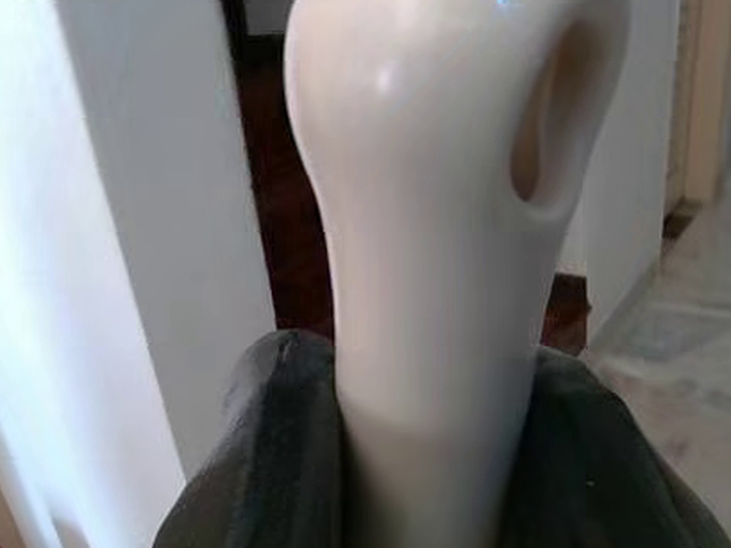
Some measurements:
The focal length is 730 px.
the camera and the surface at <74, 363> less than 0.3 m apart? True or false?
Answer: False.
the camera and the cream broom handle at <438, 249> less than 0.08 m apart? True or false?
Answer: True.
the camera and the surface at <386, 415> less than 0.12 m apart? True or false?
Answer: True.
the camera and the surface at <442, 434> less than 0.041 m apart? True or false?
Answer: False.
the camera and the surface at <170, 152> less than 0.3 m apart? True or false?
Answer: False.
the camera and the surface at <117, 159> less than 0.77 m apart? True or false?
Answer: True.
